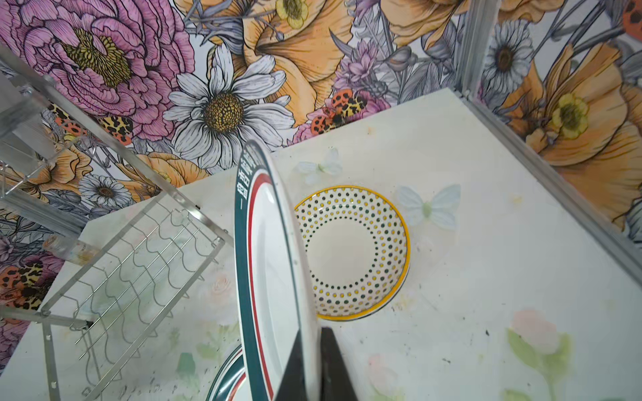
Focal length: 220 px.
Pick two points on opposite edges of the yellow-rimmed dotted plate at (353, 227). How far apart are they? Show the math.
True size ≈ 20.2 cm
Edge pixels: (343, 185), (371, 313)
Size in pixels = √((371 − 343)² + (313 − 185)²) = 131 px
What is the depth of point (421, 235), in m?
0.375
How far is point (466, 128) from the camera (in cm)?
47.3
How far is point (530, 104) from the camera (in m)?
0.417
